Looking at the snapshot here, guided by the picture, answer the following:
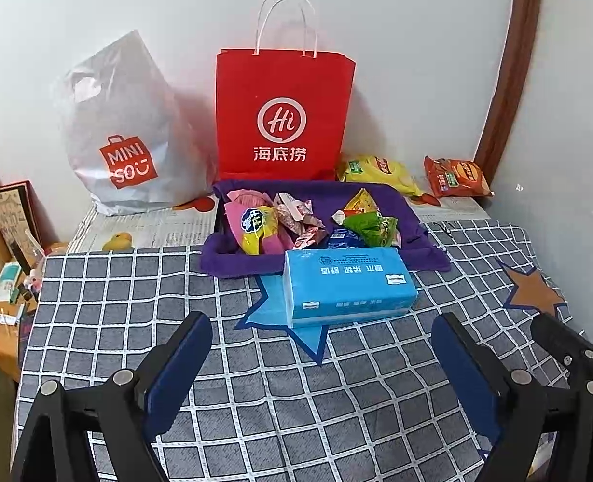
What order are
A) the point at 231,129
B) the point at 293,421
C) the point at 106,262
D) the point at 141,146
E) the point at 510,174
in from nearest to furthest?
the point at 293,421, the point at 106,262, the point at 141,146, the point at 231,129, the point at 510,174

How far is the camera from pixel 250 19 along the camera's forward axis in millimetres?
448

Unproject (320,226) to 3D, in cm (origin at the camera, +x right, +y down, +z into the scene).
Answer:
(4.0, -2.5, 50.7)

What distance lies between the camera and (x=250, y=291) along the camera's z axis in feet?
1.29

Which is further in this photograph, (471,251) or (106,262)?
(471,251)

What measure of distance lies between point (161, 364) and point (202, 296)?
0.32 m

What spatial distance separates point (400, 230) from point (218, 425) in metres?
0.42

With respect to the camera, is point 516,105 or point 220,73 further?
point 516,105

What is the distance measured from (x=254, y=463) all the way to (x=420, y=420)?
182mm

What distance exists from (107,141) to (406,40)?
2.046ft

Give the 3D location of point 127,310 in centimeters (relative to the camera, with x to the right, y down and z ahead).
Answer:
(-22.9, 9.3, 34.6)

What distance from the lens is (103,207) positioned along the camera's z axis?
1.593ft

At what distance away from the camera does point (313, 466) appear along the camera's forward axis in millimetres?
229

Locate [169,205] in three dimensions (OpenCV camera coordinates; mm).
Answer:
(-241, -65, 524)

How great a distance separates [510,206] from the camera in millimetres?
648

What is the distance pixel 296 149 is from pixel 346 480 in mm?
505

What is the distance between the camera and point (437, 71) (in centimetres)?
56.0

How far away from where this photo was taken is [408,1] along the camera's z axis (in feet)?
1.46

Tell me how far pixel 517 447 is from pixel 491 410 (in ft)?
0.06

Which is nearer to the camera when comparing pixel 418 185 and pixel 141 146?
pixel 141 146

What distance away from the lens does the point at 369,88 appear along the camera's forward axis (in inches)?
22.76

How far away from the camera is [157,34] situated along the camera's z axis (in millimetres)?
430

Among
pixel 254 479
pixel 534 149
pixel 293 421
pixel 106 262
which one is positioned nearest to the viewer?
pixel 254 479
